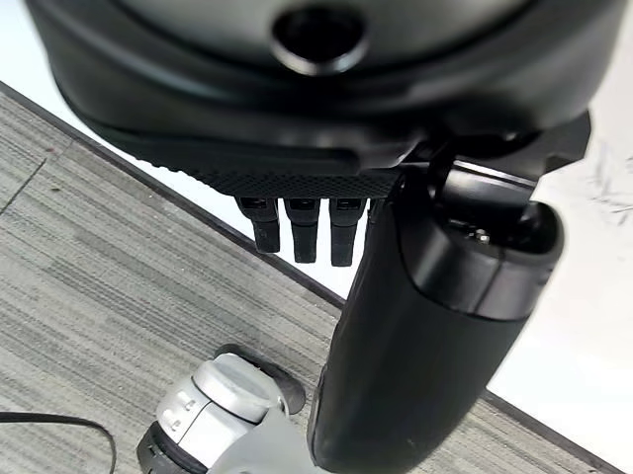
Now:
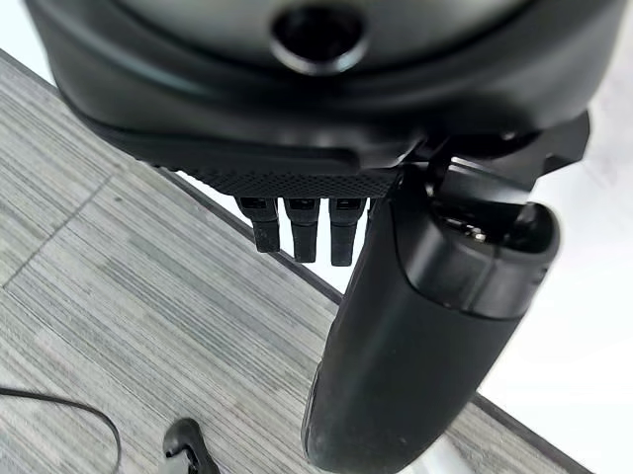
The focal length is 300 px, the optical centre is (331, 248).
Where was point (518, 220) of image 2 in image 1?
on the gripper
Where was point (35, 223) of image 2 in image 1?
out of view
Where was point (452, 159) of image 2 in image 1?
on the gripper
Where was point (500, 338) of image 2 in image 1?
on the gripper
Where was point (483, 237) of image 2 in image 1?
on the gripper
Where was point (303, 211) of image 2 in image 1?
on the gripper
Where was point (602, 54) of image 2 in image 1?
on the gripper
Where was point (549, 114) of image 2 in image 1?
on the gripper
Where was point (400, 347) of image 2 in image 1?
on the gripper
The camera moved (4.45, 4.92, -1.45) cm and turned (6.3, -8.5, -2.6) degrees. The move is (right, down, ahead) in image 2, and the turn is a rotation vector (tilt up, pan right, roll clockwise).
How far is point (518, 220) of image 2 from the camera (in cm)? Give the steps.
Same point in image 1: it moves with the camera, so can't triangulate
Depth ≈ 5.8 cm
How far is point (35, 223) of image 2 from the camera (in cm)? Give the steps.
Same point in image 1: out of view, so can't triangulate
Depth ≈ 72.5 cm
